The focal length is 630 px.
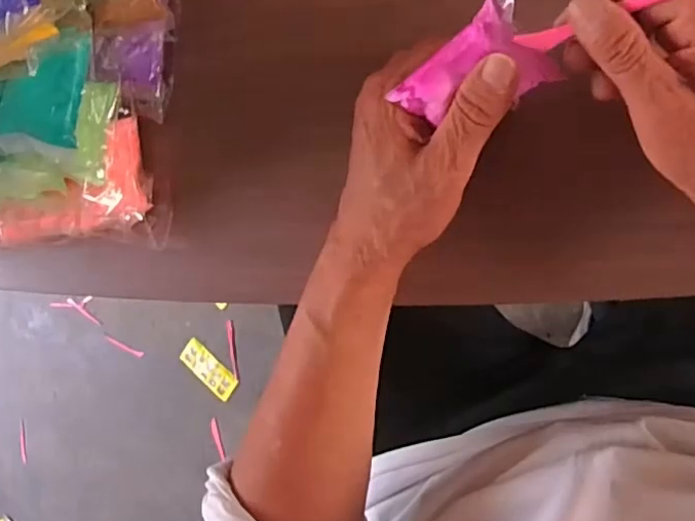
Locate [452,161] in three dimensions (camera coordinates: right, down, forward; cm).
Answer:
(4.5, -4.3, 26.9)

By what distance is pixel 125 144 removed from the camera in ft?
1.237

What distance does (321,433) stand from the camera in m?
0.329

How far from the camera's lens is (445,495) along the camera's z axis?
381 mm

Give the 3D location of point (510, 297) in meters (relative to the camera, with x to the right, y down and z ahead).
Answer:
(0.088, 0.021, 0.338)

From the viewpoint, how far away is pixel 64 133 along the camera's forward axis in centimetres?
30.4

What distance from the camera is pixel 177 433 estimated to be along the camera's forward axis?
1198mm

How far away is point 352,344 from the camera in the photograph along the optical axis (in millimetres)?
322

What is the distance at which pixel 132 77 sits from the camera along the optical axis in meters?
0.370

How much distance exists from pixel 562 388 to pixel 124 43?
0.387 meters

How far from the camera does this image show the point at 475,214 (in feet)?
1.124

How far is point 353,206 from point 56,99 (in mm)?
169

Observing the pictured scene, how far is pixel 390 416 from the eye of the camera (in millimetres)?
472

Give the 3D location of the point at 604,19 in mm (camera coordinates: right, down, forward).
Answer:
(101, -97, 225)
